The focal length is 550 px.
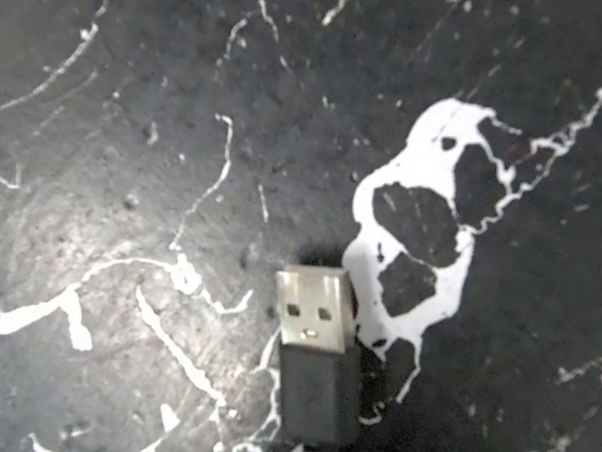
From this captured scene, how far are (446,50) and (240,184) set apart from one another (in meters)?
0.042

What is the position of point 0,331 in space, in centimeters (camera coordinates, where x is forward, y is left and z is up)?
(10.9, 5.6, -1.8)

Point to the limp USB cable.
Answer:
(313, 384)

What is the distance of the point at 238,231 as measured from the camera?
0.100 metres

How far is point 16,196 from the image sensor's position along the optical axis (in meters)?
0.106

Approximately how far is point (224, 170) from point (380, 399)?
0.048 metres

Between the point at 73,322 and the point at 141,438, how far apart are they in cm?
2.4

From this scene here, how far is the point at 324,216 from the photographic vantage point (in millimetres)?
98

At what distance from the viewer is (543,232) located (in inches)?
3.64

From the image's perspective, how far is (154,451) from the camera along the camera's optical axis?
107mm

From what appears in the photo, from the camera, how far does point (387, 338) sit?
9.8cm

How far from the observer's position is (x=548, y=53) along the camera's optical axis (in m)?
0.090

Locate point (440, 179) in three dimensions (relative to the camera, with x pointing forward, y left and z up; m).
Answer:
(0.094, -0.024, 0.007)

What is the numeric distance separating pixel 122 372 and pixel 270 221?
0.039 meters

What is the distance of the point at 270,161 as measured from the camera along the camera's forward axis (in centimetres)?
9.9
